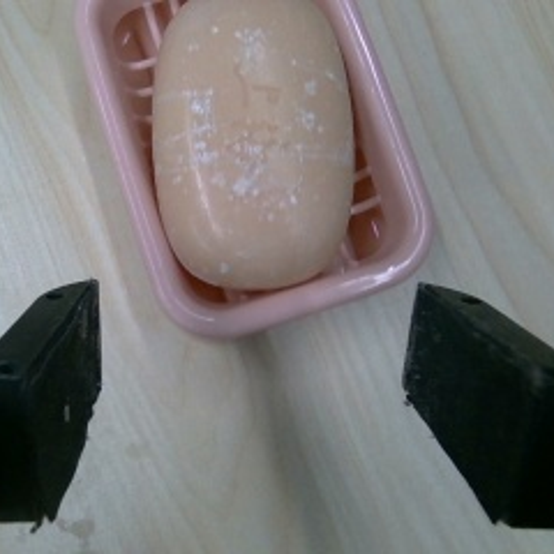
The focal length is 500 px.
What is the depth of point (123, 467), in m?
0.17
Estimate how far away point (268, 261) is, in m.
0.14
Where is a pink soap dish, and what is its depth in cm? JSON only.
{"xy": [118, 24], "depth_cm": 15.8}
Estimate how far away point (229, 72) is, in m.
0.14
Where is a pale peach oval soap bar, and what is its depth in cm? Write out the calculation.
Pixel: (250, 121)
Edges: (153, 145), (352, 145)
Size in the image = 352 - 153 = 199 px
Actual size ≈ 5.6 cm
Distance = focal length × actual size / size in the image = 500 × 5.6 / 199 = 14.1 cm
